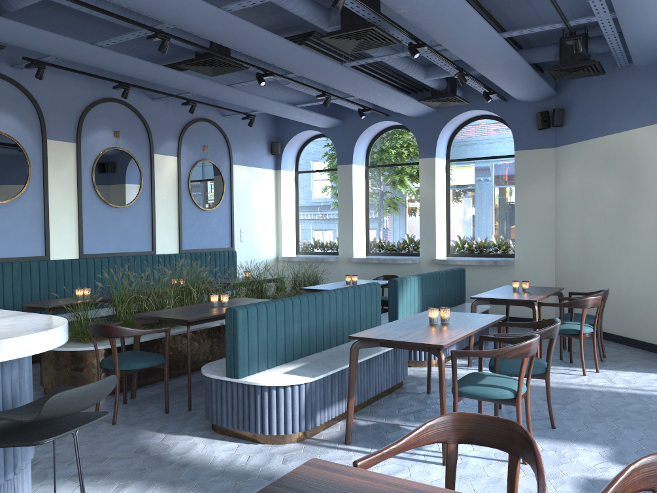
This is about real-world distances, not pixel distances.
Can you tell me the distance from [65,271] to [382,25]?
16.4ft

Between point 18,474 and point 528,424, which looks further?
point 528,424

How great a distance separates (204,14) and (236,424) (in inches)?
138

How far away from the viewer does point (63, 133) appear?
7554 millimetres

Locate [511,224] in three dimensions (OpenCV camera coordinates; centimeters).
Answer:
(301, -36, 951)

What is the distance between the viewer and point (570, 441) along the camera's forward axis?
13.2 feet

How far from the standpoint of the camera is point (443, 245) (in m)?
9.98

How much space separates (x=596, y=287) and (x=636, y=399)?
10.2 ft

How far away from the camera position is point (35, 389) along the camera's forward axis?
555 cm

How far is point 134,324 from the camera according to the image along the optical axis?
5710 mm

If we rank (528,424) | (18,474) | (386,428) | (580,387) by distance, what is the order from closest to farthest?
(18,474) → (528,424) → (386,428) → (580,387)

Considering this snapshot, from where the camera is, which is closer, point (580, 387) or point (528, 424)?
point (528, 424)

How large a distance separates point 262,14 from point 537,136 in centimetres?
462

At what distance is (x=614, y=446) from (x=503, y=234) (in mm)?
5957

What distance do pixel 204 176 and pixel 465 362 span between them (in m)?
5.45

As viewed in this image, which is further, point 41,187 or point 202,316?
point 41,187

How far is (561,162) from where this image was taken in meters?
8.51

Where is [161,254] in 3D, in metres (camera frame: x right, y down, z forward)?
(-2.57, 0.12, 8.96)

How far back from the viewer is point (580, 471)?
11.5 ft

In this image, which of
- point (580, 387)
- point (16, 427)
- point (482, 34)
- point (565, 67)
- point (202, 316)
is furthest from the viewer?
point (565, 67)

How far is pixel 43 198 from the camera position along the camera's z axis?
7.32 m

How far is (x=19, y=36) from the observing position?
564 cm

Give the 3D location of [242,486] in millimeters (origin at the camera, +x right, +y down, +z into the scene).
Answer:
(-499, 1396, 3378)
